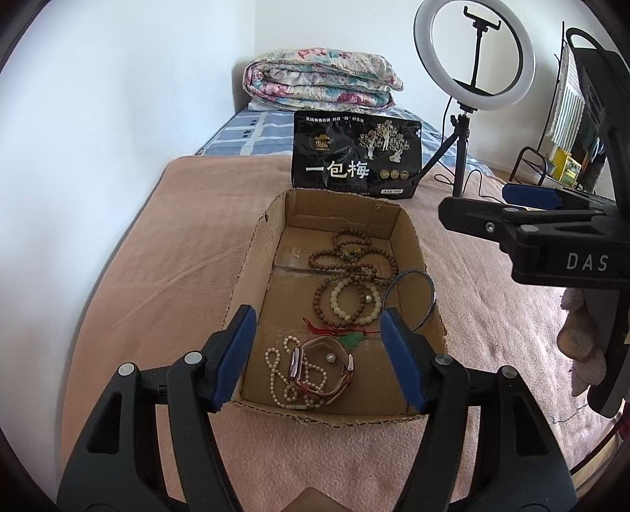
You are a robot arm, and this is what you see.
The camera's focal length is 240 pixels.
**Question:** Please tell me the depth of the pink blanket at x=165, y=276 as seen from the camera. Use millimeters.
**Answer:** Approximately 264 millimeters.

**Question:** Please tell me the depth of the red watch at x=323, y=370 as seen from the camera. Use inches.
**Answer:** Approximately 7.9 inches.

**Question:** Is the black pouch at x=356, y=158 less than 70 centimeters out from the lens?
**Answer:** Yep.

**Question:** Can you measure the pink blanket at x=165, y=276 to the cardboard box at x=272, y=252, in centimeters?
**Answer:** Approximately 14.3 centimeters.

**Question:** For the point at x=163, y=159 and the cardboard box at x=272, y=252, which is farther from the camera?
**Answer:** The point at x=163, y=159.

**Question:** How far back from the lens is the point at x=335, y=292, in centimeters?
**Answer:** Approximately 26.7 centimeters.

